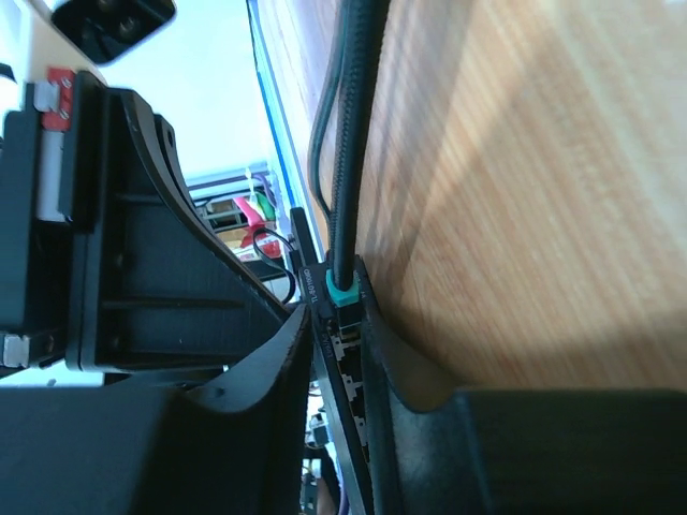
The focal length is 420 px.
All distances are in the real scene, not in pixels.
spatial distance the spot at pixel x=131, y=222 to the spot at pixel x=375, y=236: 9.1 cm
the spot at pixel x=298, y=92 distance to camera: 23.2 cm
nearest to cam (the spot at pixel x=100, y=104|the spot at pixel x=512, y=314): the spot at pixel x=512, y=314
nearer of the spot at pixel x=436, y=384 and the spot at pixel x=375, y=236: the spot at pixel x=436, y=384
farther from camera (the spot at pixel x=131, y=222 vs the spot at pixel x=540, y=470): the spot at pixel x=131, y=222
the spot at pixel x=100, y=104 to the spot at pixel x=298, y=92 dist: 11.5 cm
